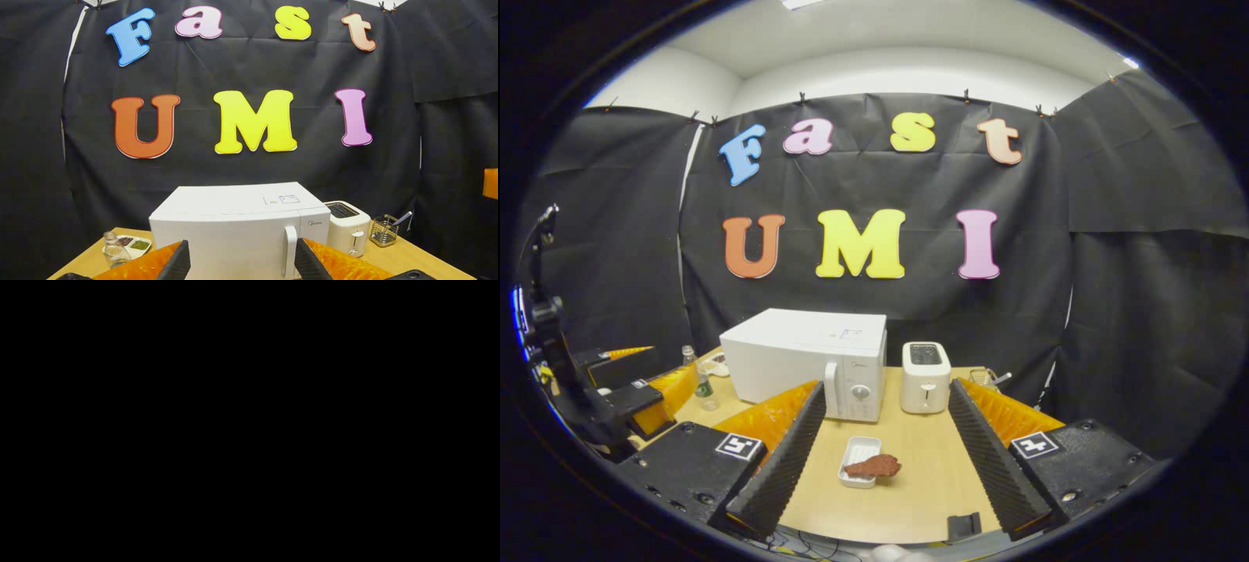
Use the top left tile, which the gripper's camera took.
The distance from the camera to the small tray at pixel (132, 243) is 0.580m.
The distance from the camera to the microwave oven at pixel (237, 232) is 0.396m.
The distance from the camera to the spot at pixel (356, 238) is 0.470m.
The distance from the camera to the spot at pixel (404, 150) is 0.853m.
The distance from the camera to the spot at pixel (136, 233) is 0.673m.
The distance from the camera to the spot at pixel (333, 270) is 0.096m.
